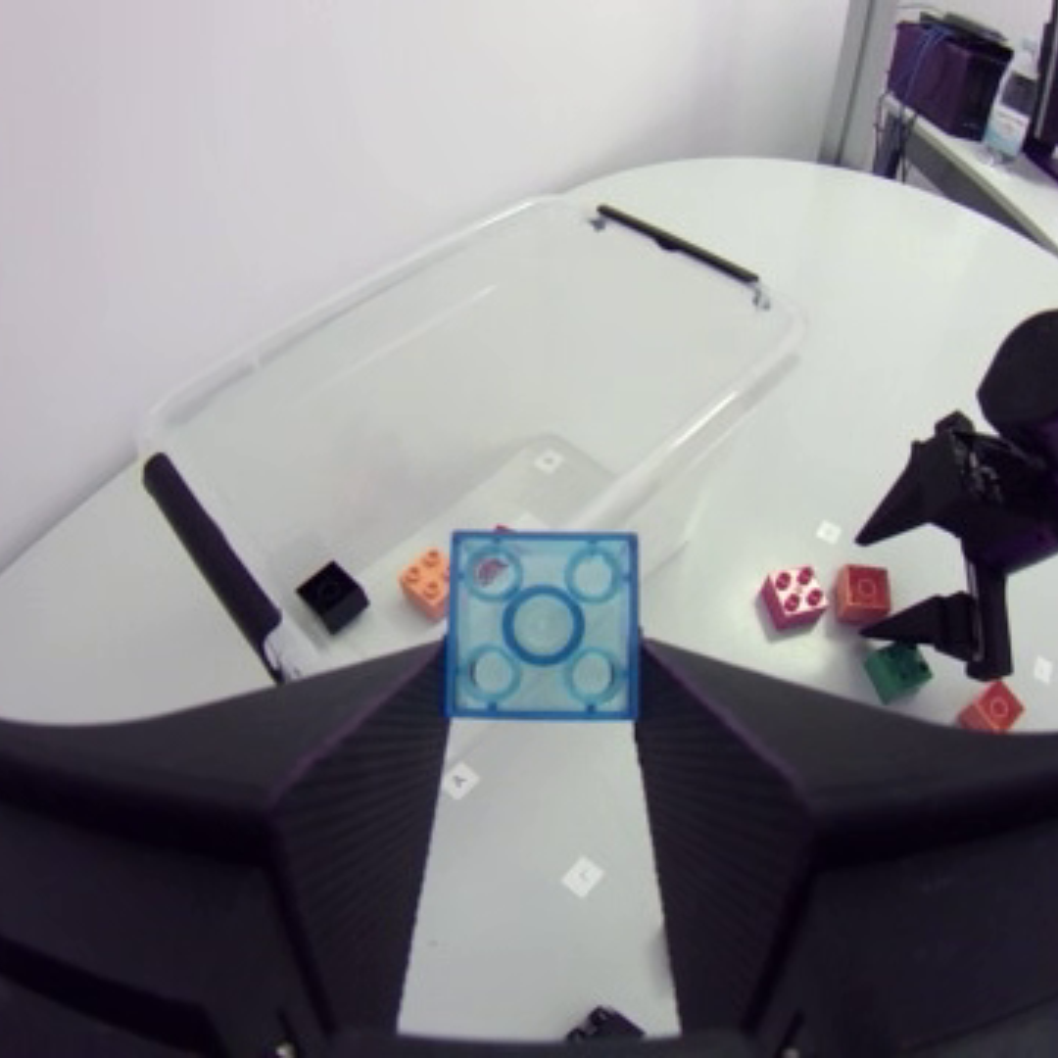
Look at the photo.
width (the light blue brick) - 31 mm
